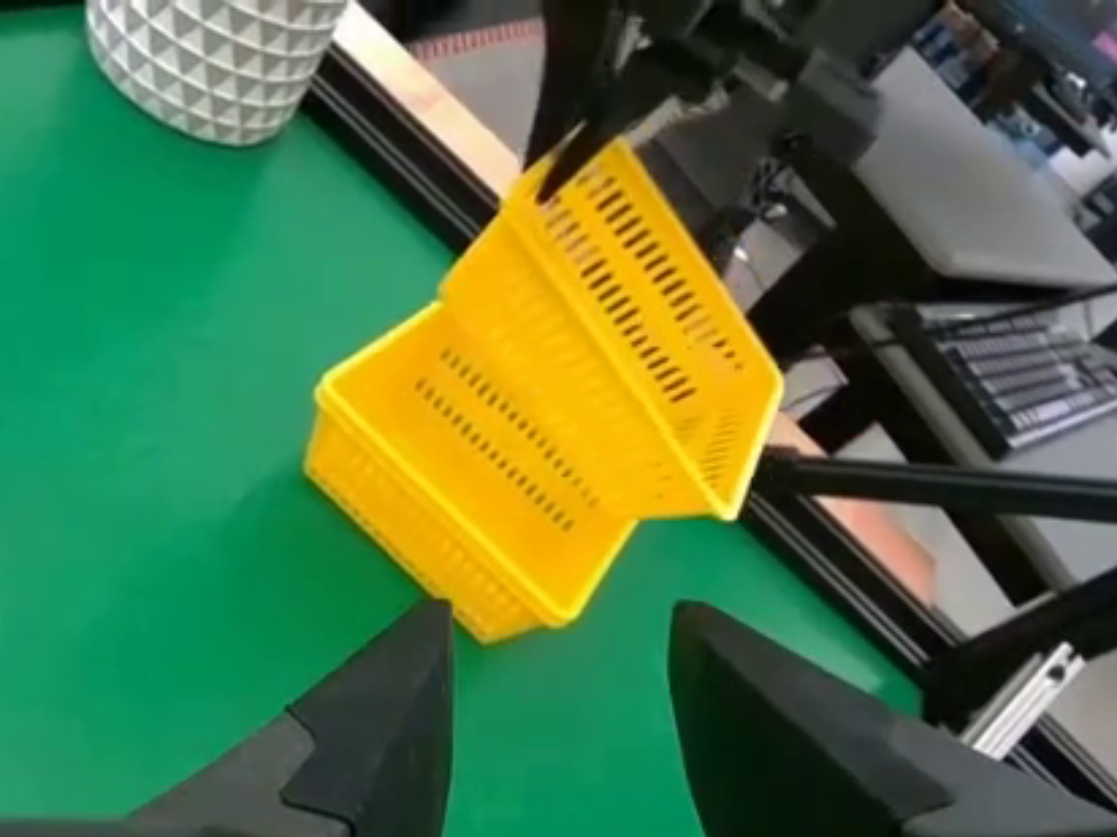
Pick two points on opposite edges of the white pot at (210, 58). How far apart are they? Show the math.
Actual size ≈ 12.2 cm
Edge pixels: (101, 73), (313, 73)
Size in pixels = 313 - 101 = 212 px
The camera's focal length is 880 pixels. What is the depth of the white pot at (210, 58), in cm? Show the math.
Depth = focal length * actual size / size in pixels = 880 * 12.2 / 212 = 50.6 cm
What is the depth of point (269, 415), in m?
0.445
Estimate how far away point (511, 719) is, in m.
0.423
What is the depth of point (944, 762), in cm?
6.5
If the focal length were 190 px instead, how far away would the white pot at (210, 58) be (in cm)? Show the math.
Depth = focal length * actual size / size in pixels = 190 * 12.2 / 212 = 10.9 cm
